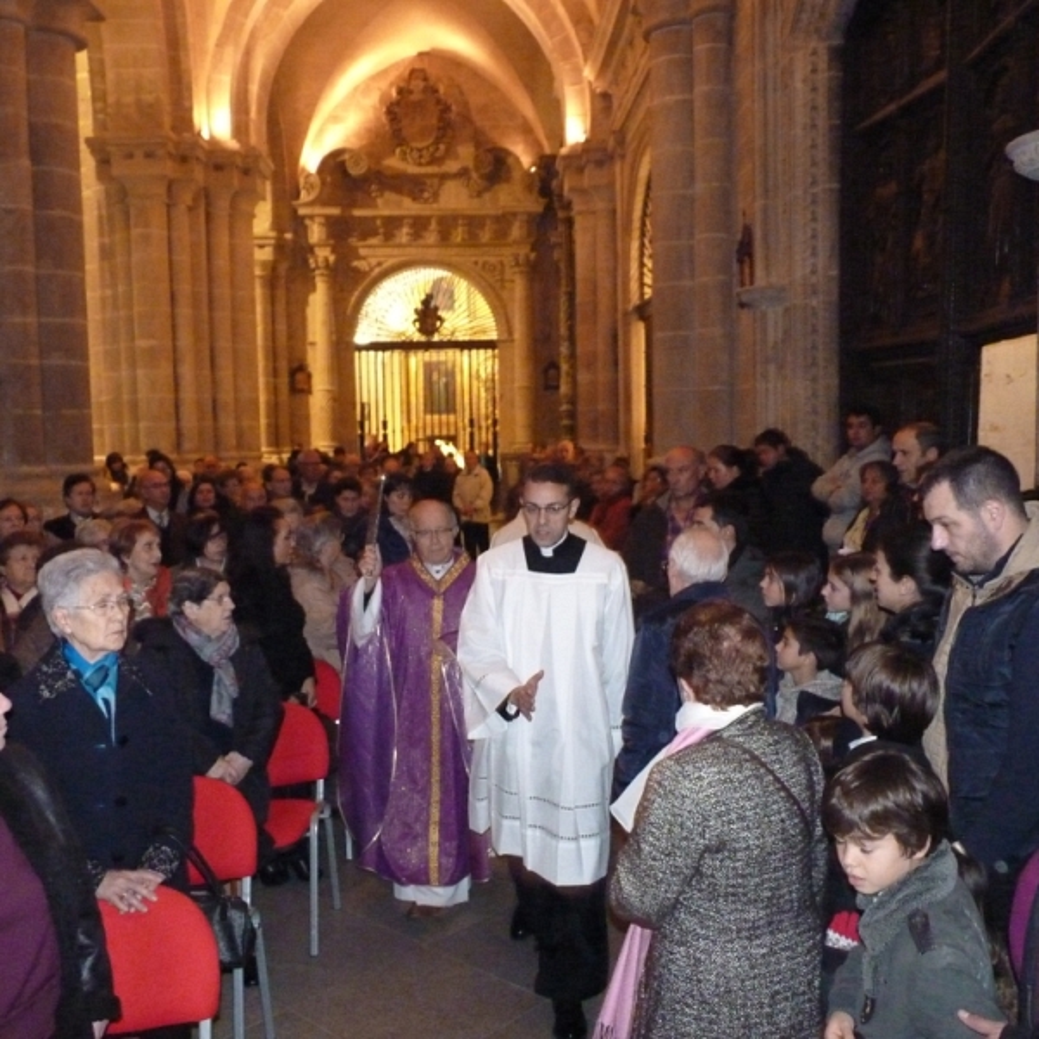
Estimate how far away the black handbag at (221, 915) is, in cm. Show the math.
Edge pixels: (193, 845), (243, 968)
Physical size ≈ 35.1 cm
Size in the image = √((243 − 193)² + (968 − 845)²) = 133 px
Focal length ≈ 1130 px
Depth = focal length × physical size ÷ size in the image = 1130 × 35.1 ÷ 133 = 298.2 cm
